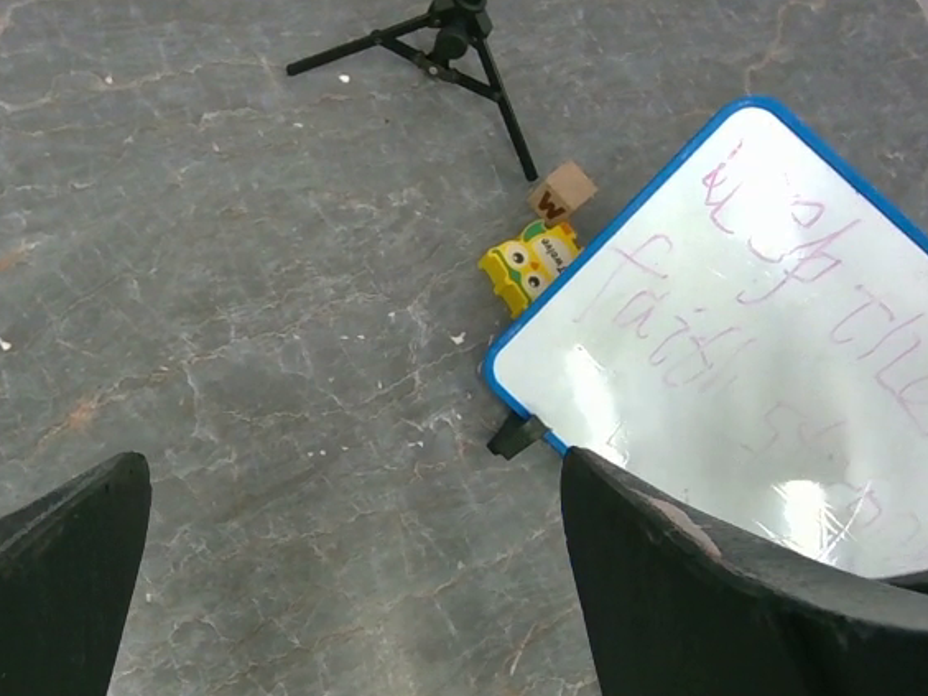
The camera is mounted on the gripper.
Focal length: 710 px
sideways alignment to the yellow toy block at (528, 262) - 114 mm to the right
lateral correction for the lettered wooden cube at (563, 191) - right
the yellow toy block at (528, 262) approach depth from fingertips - 275 mm
